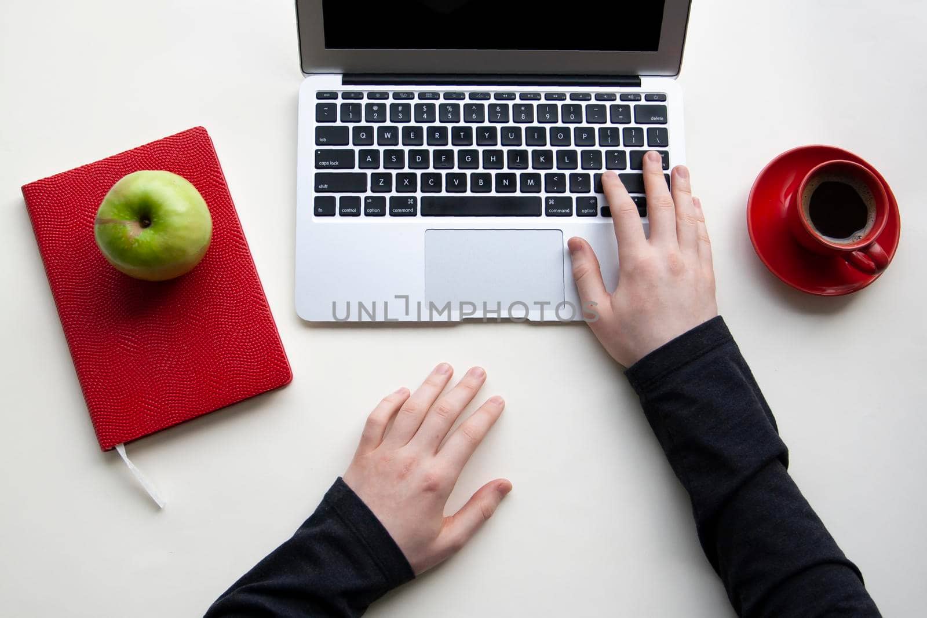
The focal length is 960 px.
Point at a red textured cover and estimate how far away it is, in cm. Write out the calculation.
Location: (150, 319)
Edges: (100, 163), (200, 413)
Size in pixels = √((200 - 100)² + (413 - 163)²) = 269 px
Actual size ≈ 20.3 cm
Depth = focal length · actual size / size in pixels = 960 · 20.3 / 269 = 72.4 cm
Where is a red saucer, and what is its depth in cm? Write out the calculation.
Location: (781, 238)
Edges: (769, 162), (846, 292)
Size in pixels = √((846 - 769)² + (292 - 162)²) = 151 px
Actual size ≈ 11.6 cm
Depth = focal length · actual size / size in pixels = 960 · 11.6 / 151 = 73.7 cm
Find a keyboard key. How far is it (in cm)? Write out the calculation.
Location: (481, 205)
Edges: (422, 205), (540, 205)
Size in pixels = 540 - 422 = 118 px
Actual size ≈ 9.0 cm
Depth = focal length · actual size / size in pixels = 960 · 9.0 / 118 = 73.2 cm
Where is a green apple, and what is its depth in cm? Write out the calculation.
Location: (153, 225)
Edges: (95, 219), (211, 233)
Size in pixels = √((211 - 95)² + (233 - 219)²) = 117 px
Actual size ≈ 8.3 cm
Depth = focal length · actual size / size in pixels = 960 · 8.3 / 117 = 68.1 cm
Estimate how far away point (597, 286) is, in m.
0.717
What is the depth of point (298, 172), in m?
0.730
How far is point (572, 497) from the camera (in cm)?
71.2
